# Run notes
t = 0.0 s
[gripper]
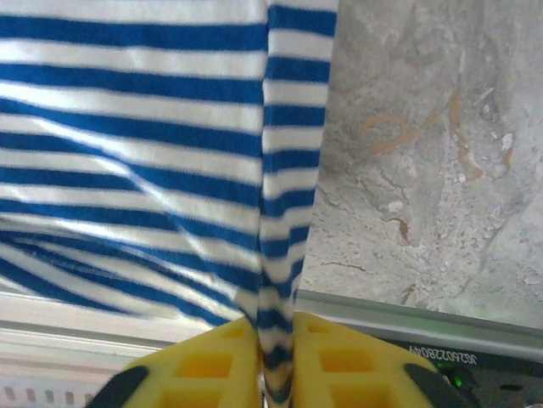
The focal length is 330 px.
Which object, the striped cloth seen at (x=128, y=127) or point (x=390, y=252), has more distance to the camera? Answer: point (x=390, y=252)
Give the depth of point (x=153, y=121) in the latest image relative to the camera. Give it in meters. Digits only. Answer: 0.093
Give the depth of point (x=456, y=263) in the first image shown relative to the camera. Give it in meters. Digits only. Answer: 0.143
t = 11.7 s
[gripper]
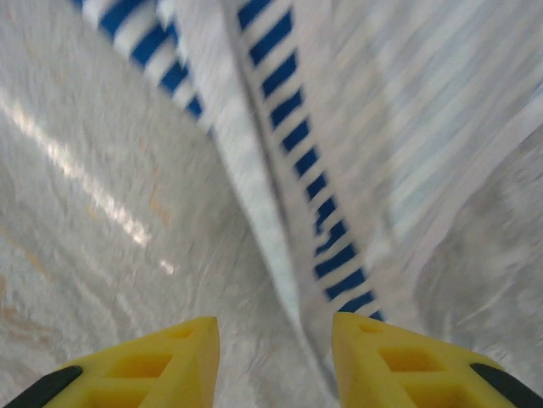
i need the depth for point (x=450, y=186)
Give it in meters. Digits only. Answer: 0.126
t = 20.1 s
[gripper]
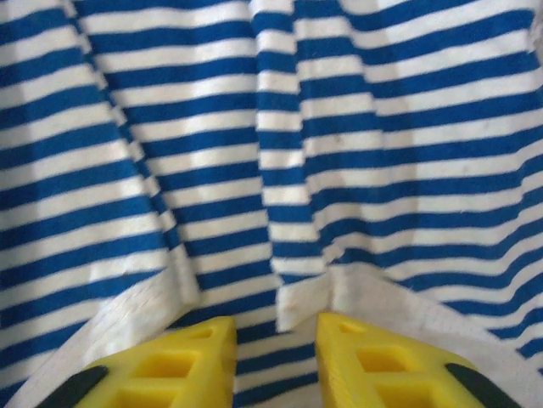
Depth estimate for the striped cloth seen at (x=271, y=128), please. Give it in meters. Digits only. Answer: 0.092
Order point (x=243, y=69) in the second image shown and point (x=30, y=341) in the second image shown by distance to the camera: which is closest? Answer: point (x=243, y=69) in the second image shown
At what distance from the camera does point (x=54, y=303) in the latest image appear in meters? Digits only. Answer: 0.085
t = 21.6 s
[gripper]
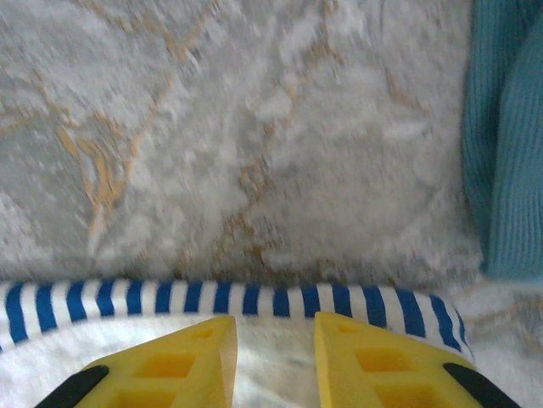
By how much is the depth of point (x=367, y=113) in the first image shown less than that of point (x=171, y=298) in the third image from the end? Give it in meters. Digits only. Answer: 0.025
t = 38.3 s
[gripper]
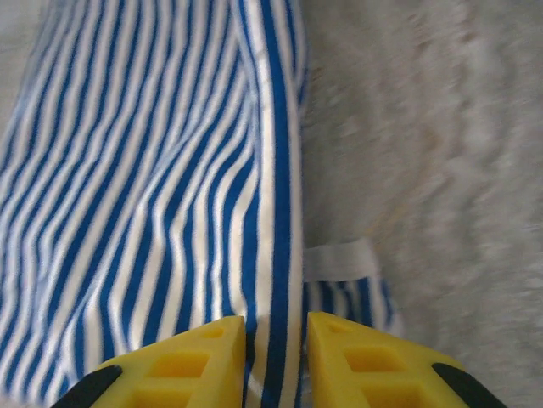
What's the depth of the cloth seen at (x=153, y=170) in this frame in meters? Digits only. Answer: 0.173
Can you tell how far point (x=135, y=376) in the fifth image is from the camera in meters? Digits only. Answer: 0.061
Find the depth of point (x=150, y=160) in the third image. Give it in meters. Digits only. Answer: 0.089
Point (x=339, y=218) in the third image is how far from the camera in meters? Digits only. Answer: 0.098
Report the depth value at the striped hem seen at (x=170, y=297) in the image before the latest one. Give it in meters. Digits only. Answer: 0.104
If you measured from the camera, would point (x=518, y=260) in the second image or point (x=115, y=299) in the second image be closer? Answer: point (x=115, y=299) in the second image
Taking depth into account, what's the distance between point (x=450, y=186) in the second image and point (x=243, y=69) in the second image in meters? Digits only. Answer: 0.088
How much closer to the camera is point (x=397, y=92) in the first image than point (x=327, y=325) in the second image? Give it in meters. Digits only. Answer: 0.043
